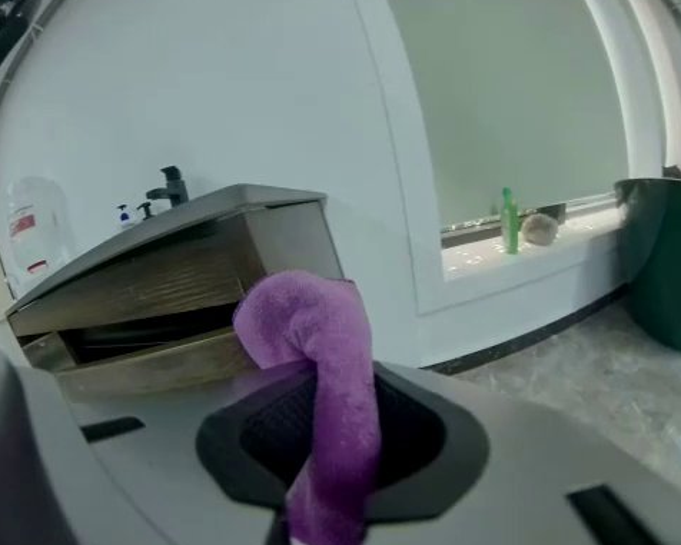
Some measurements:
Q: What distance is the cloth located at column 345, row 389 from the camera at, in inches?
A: Roughly 3.6 inches
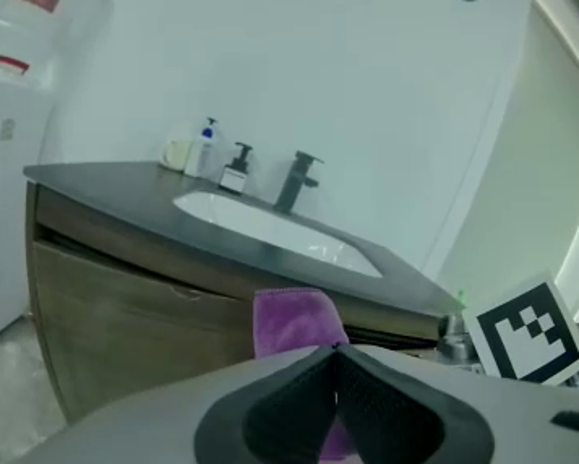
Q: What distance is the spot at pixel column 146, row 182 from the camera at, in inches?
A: Roughly 18.1 inches
